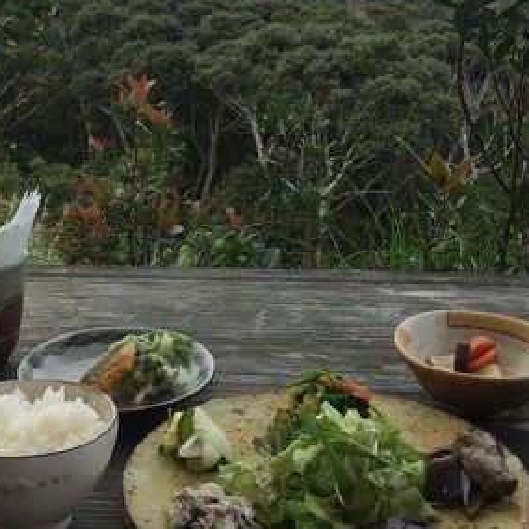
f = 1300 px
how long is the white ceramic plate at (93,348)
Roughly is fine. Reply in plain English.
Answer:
The overall length of the white ceramic plate at (93,348) works out to 14 centimetres.
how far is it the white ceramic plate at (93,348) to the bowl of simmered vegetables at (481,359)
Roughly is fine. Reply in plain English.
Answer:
The distance of the white ceramic plate at (93,348) from the bowl of simmered vegetables at (481,359) is about 28 centimetres.
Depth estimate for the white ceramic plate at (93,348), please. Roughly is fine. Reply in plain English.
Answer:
From where the picture was taken, the white ceramic plate at (93,348) is about 96 centimetres away.
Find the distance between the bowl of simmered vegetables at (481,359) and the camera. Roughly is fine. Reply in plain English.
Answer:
The distance between the lens and the bowl of simmered vegetables at (481,359) is 89 centimetres.
